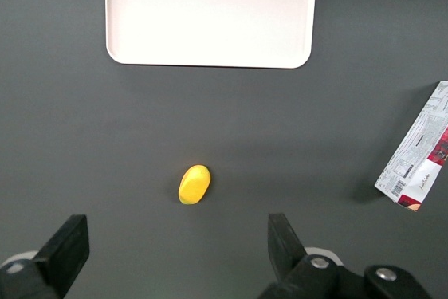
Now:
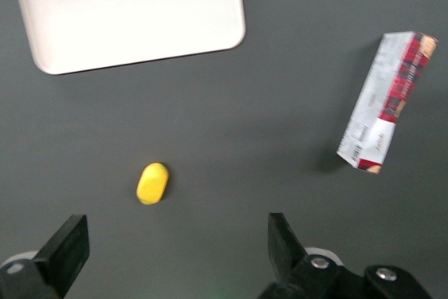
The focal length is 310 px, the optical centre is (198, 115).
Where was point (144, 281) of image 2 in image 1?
[164, 278]
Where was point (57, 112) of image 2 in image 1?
[115, 100]
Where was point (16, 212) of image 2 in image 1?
[53, 189]
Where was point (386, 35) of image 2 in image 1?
[442, 82]
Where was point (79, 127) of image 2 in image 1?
[133, 117]
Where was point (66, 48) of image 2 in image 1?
[137, 40]
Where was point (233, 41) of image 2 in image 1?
[297, 62]
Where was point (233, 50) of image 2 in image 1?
[295, 70]
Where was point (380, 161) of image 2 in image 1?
[421, 200]
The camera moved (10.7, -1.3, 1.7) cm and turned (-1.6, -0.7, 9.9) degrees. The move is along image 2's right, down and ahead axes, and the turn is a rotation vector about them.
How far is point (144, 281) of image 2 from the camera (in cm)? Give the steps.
Same point in image 1: (164, 278)
Lens distortion: small
Corrected for the turn = (164, 278) rotated by (1.6, 0.7, -9.9) degrees = (196, 270)
Disparity in x = 196 - 144 = 52 px
Pixels from centre = 196 - 198 = -2 px
Depth = (focal length * move right - pixels from centre * move ahead) / disparity = (310 * 10.7 - (-2) * 1.7) / 52 = (3317 - (-3.4)) / 52 = 3320.4 / 52 = 63.9 cm
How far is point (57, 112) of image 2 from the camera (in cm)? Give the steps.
Same point in image 1: (115, 100)
Lens distortion: small
Corrected for the turn = (115, 100) rotated by (1.6, 0.7, -9.9) degrees = (117, 106)
Disparity in x = 117 - 57 = 60 px
Pixels from centre = 117 - 198 = -81 px
Depth = (focal length * move right - pixels from centre * move ahead) / disparity = (310 * 10.7 - (-81) * 1.7) / 60 = (3317 - (-137.7)) / 60 = 3454.7 / 60 = 57.6 cm
